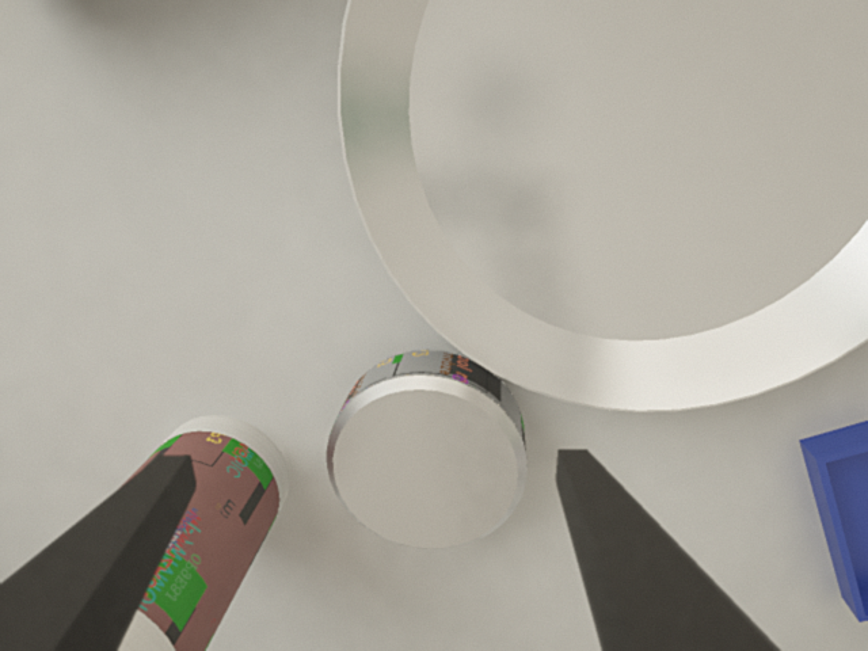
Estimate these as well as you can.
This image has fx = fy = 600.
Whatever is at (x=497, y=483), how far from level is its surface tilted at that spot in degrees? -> roughly 0°
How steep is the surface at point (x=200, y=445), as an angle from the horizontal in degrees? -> roughly 90°
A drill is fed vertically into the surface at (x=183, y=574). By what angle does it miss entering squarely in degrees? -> roughly 90°
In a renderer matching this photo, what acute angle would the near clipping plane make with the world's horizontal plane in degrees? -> roughly 21°
